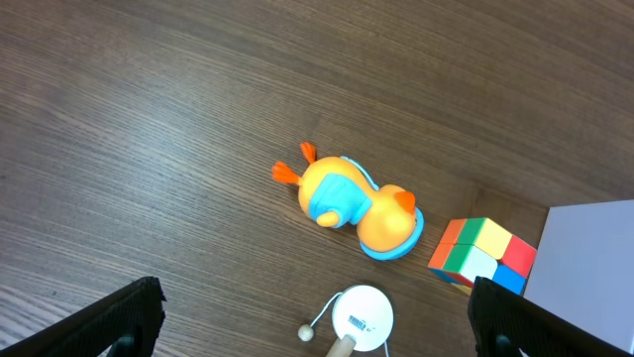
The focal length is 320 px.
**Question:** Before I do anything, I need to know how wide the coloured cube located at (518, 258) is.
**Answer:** around 2.3cm

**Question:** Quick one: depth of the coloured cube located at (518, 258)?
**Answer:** around 24.1cm

